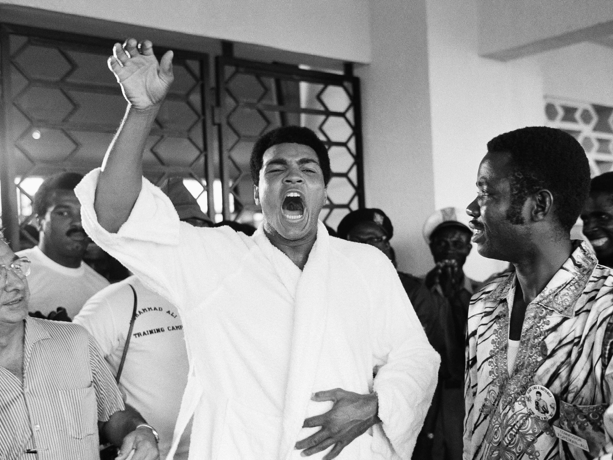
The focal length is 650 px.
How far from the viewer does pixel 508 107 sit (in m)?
5.00

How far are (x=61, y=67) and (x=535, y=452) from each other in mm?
6288

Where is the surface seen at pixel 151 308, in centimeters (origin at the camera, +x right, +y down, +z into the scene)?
(-57, 29, 242)

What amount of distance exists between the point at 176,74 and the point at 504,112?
10.8ft

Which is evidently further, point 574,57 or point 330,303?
point 574,57

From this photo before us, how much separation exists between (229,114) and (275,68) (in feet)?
1.76

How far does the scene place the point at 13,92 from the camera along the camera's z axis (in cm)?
687

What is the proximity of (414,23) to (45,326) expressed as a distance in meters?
3.54

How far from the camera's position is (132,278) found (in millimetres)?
2517

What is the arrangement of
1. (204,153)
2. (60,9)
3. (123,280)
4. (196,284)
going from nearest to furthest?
(196,284), (123,280), (60,9), (204,153)

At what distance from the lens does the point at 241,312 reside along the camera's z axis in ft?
6.16

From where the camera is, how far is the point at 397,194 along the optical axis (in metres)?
4.88

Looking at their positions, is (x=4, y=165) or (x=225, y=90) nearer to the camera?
(x=4, y=165)

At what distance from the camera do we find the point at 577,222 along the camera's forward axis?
5.40 meters

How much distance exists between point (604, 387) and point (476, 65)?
379cm

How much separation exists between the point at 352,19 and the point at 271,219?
3346 mm

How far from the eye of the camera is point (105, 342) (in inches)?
92.0

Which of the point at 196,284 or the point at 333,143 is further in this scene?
the point at 333,143

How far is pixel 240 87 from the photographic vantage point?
7.09 metres

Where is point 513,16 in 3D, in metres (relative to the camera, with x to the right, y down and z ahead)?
(1.45, -1.49, 4.54)

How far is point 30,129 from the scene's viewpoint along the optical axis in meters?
3.83

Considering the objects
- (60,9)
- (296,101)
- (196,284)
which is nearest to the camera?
(196,284)

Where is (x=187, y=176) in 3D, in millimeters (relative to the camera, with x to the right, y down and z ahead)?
(-1634, -732, 9019)
